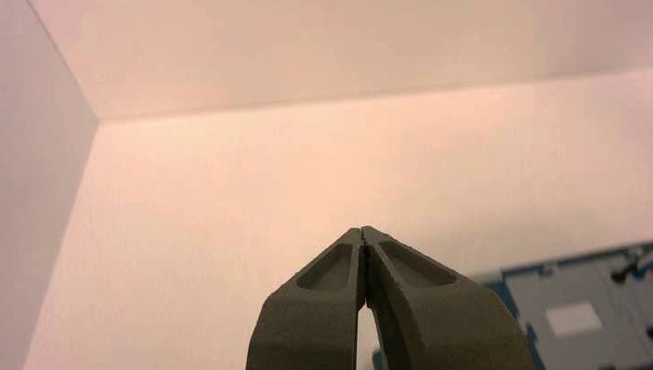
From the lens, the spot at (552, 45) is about 65 cm away.
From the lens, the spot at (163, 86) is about 61 cm away.
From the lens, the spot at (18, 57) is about 46 cm away.
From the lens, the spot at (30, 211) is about 46 cm away.
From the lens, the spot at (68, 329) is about 45 cm away.
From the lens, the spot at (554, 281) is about 39 cm away.
